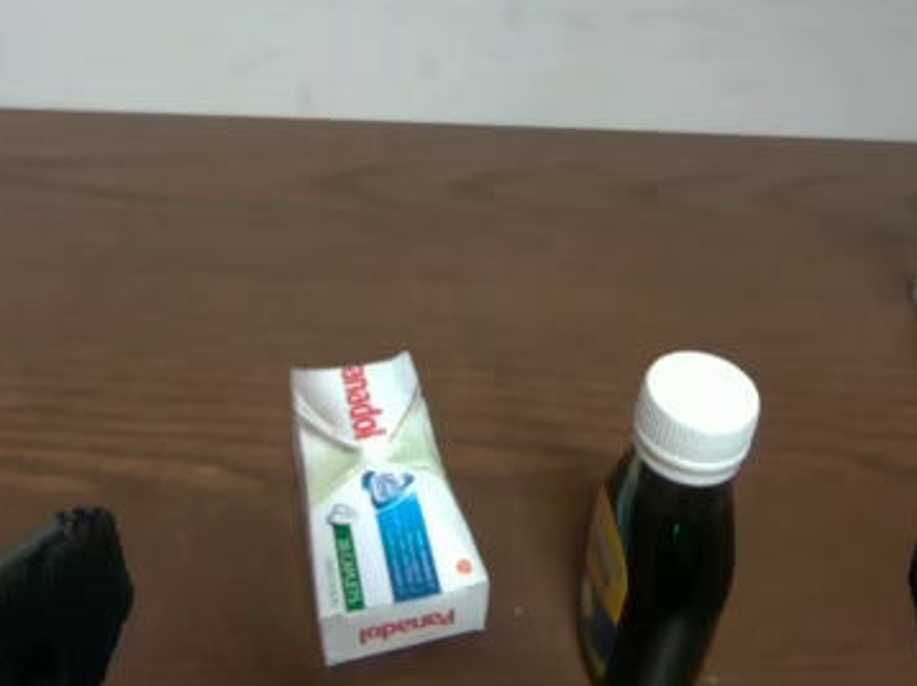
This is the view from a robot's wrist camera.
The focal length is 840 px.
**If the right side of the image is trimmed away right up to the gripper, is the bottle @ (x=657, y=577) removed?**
yes

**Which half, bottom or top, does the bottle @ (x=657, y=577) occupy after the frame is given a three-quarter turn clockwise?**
top

